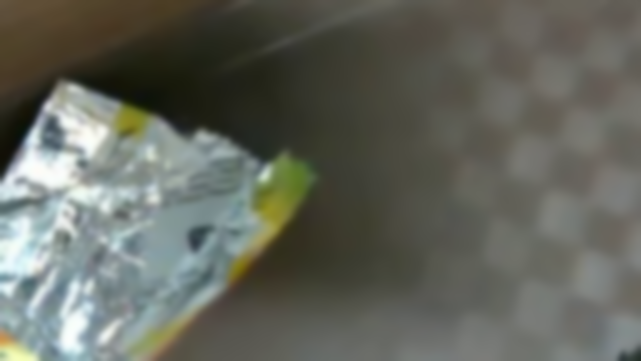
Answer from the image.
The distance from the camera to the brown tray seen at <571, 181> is 19 cm.
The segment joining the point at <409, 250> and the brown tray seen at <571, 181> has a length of 5 cm.
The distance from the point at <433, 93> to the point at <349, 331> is 7 cm.
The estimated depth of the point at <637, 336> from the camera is 19 cm.
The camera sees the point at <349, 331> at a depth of 18 cm.
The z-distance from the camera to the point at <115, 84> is 18 cm.
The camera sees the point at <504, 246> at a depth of 19 cm.
